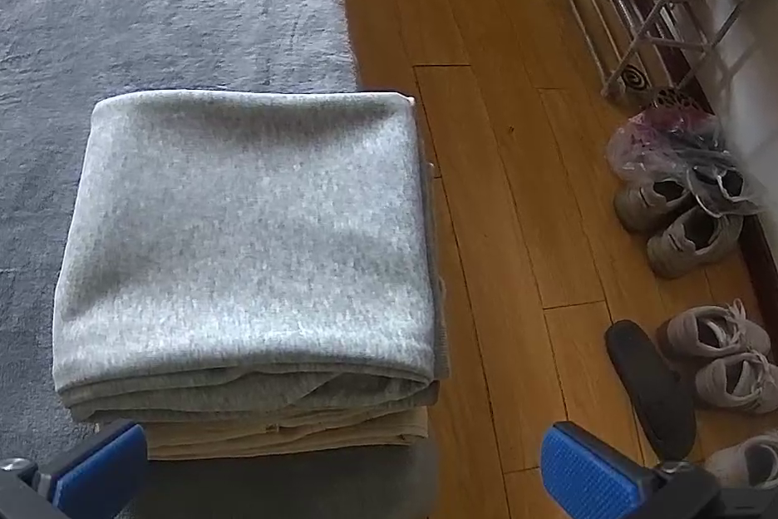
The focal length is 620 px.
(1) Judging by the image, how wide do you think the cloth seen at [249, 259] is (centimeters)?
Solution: About 22.5 cm.
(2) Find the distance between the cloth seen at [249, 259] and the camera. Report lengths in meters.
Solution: About 0.365 m.
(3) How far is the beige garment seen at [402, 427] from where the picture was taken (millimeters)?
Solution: About 391 mm.
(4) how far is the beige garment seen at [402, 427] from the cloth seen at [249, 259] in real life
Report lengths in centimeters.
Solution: About 14.5 cm.
